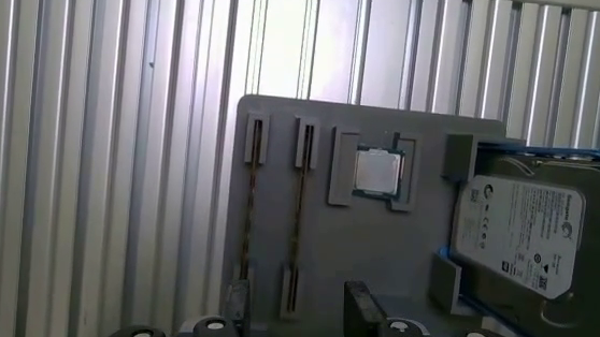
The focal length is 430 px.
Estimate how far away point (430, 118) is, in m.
0.319
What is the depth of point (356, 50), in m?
0.321
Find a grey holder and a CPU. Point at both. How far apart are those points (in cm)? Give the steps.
Grey holder: at (353, 253), depth ≈ 32.2 cm
CPU: at (374, 170), depth ≈ 31.1 cm
Difference in the image plane ≈ 6.5 cm
Depth difference = 32.2 - 31.1 = 1.1 cm
Straight-line distance = √(difference in the image plane² + depth difference²) = √(6.5² + 1.1²) = 6.6 cm
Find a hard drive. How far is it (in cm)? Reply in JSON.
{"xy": [525, 233], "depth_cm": 24.0}
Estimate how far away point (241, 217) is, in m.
0.315
